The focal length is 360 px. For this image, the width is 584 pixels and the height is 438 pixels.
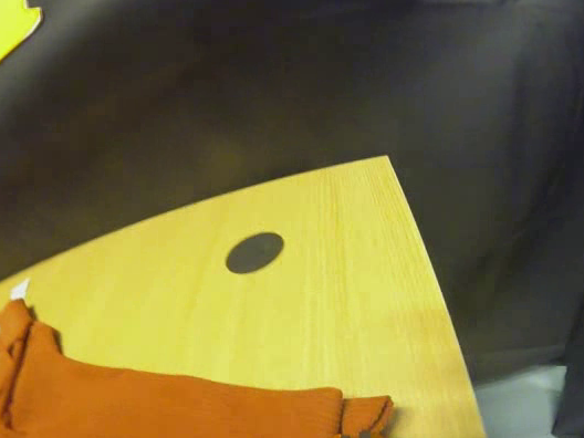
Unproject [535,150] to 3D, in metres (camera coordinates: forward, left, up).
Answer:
(0.375, -0.302, 0.119)

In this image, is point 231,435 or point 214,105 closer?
point 231,435

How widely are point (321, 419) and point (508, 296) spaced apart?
1.653 feet

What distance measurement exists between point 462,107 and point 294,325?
336 mm

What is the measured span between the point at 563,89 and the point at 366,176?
29.0cm

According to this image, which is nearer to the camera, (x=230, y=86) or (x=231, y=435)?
(x=231, y=435)

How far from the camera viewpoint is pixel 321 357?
7.24 inches

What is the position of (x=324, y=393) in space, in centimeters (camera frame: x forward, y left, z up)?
(15.9, -1.4, -9.9)

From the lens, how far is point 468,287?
0.504 meters

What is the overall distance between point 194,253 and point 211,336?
12.6 centimetres

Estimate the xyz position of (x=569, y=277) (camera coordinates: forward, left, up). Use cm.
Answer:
(46.7, -47.0, -8.9)

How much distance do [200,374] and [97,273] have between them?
0.262m

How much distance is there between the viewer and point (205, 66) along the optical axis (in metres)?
0.357

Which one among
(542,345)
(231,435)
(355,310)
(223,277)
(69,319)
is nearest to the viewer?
(231,435)

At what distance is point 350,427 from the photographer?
0.135 metres

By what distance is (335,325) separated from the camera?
20.1 cm

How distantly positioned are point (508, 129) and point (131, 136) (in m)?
0.456

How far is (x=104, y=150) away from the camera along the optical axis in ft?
1.347

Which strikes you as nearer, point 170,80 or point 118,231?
point 170,80

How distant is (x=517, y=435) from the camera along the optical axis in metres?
0.565

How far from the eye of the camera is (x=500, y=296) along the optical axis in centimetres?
50.7

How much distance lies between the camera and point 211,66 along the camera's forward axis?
0.357m

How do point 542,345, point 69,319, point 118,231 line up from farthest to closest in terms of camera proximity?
1. point 542,345
2. point 118,231
3. point 69,319
